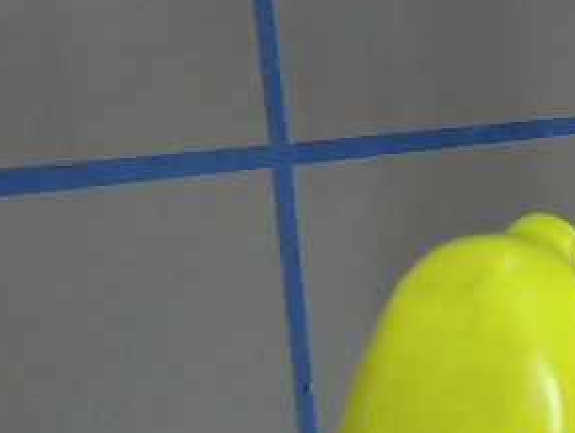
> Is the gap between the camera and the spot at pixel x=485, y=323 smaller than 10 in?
yep
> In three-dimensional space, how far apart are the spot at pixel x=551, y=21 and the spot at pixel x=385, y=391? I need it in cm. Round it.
about 41 cm
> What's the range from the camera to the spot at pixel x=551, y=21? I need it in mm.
about 506 mm
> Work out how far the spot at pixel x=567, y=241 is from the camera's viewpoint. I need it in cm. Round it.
about 19 cm
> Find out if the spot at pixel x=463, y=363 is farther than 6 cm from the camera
yep
